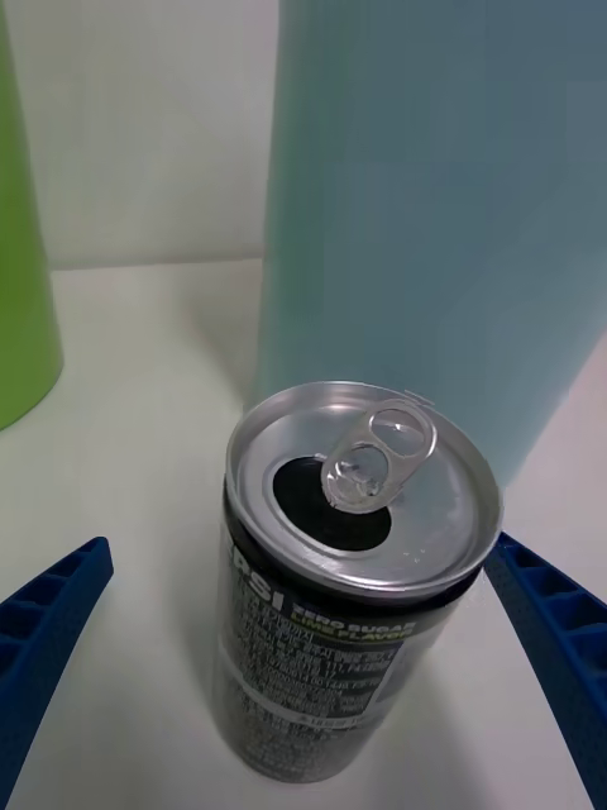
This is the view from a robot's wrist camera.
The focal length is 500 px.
Question: how wide is the can, more than 100 mm? Format: JSON
Answer: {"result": false}

Question: Please tell me whether the lime green bin or the can is farther from the camera. Format: JSON
Answer: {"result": "lime green bin"}

